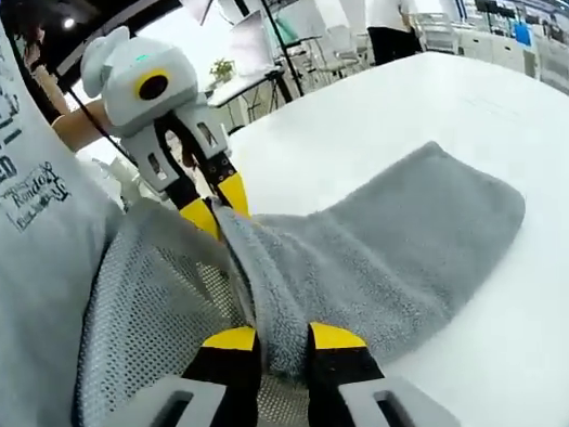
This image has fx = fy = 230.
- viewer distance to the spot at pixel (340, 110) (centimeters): 52.6
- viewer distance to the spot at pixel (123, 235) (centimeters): 16.9
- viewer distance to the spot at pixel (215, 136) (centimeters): 18.1
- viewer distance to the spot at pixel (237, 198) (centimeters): 18.4
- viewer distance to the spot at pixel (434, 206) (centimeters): 22.2
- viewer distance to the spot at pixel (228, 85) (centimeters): 88.0
